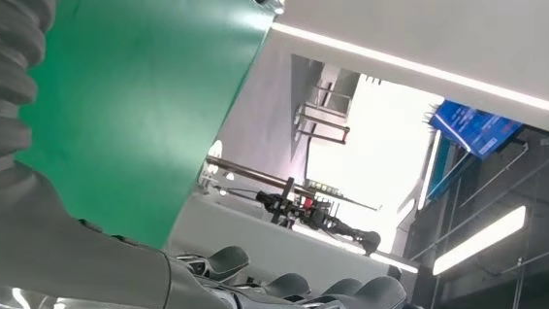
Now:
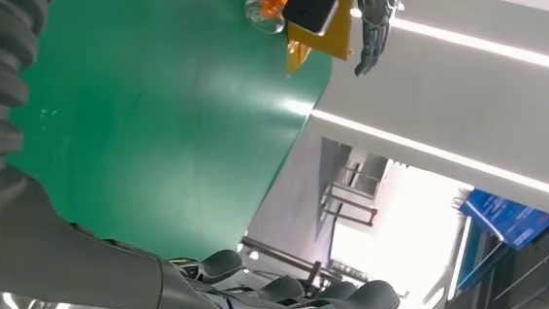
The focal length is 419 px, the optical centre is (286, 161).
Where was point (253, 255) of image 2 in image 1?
[229, 176]
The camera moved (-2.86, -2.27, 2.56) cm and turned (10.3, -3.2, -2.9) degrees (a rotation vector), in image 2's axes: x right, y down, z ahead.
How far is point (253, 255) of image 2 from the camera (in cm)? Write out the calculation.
In image 1: (229, 176)
Lens distortion: small
With the camera's turn undone = (229, 176) rotated by (-10.3, 3.2, 2.9) degrees = (249, 250)
Shift in y = 250 - 255 = -5 px, too small to triangulate
Depth ~ 229.7 cm
